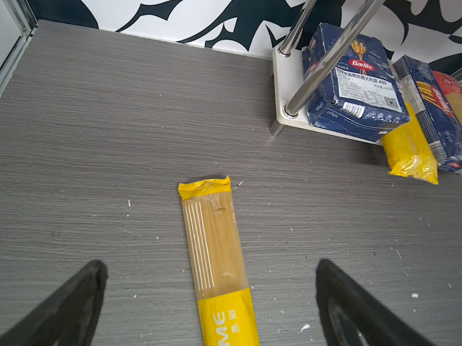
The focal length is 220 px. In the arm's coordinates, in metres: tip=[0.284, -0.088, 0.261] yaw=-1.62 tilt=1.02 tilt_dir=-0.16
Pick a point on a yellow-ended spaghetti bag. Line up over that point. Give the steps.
Yellow-ended spaghetti bag: pixel (215, 254)
Spot straight below the gripper: (173, 286)
Error right in the picture ≈ 0.055 m
Error up in the picture ≈ 0.036 m
Picture right, in the arm's axes = (cos(yaw), sin(yaw)) = (cos(-1.62), sin(-1.62)) = (-0.049, -0.999)
Picture up, in the arm's axes = (-sin(yaw), cos(yaw)) = (0.999, -0.049)
Move = error right × picture right + error up × picture up = 0.055 × (-0.049, -0.999) + 0.036 × (0.999, -0.049) = (0.033, -0.057) m
Goal = tip + move = (0.284, -0.088) + (0.033, -0.057) = (0.317, -0.145) m
Length of the move = √(0.033² + (-0.057)²) = 0.066 m
Lined up before moving (within 0.02 m)? 0.066 ≥ 0.02, so no
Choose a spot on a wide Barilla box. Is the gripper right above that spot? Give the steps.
Wide Barilla box: pixel (356, 106)
Spot straight below the gripper: (173, 286)
Error right in the picture ≈ 0.267 m
Error up in the picture ≈ 0.231 m
Picture right, in the arm's axes = (cos(yaw), sin(yaw)) = (cos(-1.62), sin(-1.62)) = (-0.049, -0.999)
Picture up, in the arm's axes = (-sin(yaw), cos(yaw)) = (0.999, -0.049)
Move = error right × picture right + error up × picture up = 0.267 × (-0.049, -0.999) + 0.231 × (0.999, -0.049) = (0.218, -0.278) m
Goal = tip + move = (0.284, -0.088) + (0.218, -0.278) = (0.502, -0.366) m
Length of the move = √(0.218² + (-0.278)²) = 0.353 m
Lined up (within 0.02 m)? 0.353 ≥ 0.02, so no
